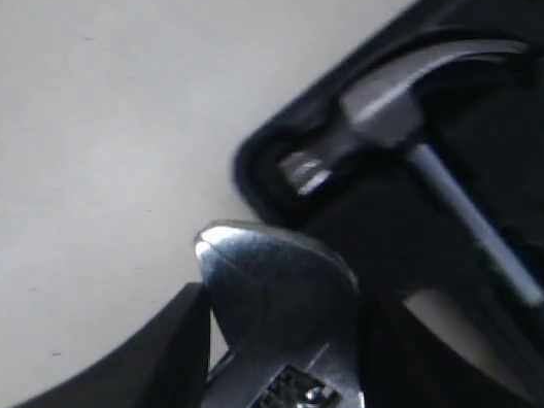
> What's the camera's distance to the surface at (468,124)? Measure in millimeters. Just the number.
194
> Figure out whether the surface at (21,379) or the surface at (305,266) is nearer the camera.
surface at (305,266)
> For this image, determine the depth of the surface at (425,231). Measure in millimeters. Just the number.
189
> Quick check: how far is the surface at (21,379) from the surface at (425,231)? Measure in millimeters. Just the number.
172
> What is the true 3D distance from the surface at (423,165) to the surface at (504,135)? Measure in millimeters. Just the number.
33
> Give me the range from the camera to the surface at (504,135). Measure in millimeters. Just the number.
194
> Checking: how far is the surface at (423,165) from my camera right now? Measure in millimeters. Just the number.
193
